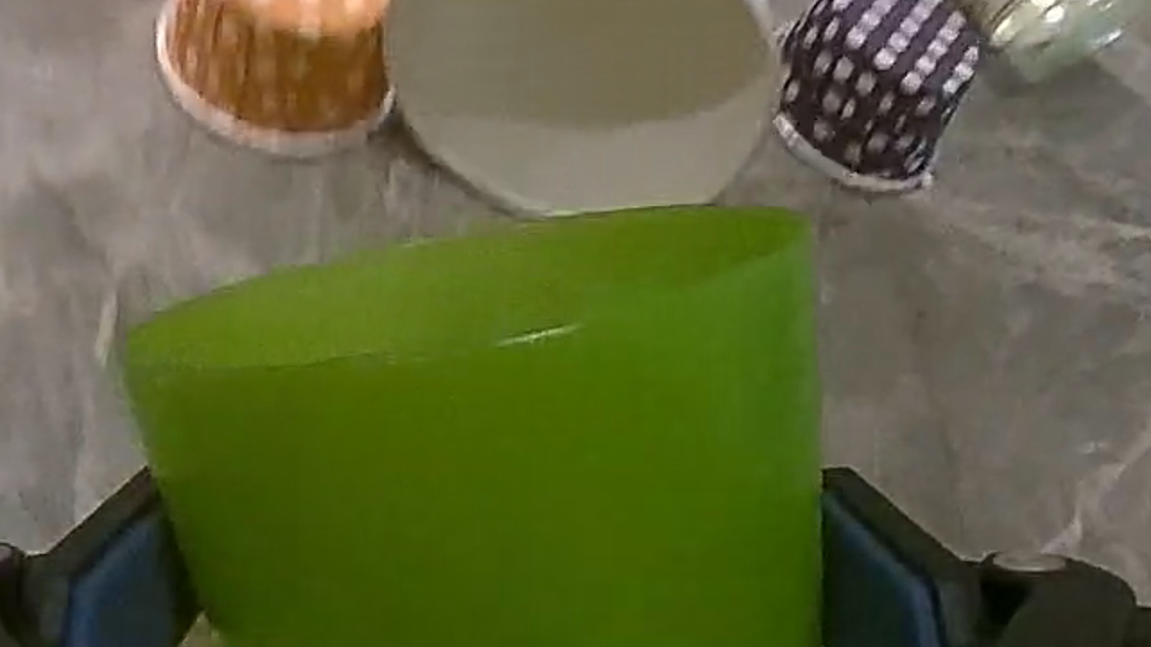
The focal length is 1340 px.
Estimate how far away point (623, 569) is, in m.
0.112
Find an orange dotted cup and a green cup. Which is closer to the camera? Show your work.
Orange dotted cup: pixel (294, 20), depth ≈ 23.8 cm
Green cup: pixel (501, 531), depth ≈ 11.0 cm
Comparison: 11.0 < 23.8
Closer: green cup
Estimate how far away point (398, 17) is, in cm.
24.4
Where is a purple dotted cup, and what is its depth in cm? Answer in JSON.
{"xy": [877, 65], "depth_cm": 28.7}
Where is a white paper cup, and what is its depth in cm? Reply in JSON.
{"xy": [590, 29], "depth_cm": 23.7}
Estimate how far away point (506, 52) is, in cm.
24.4
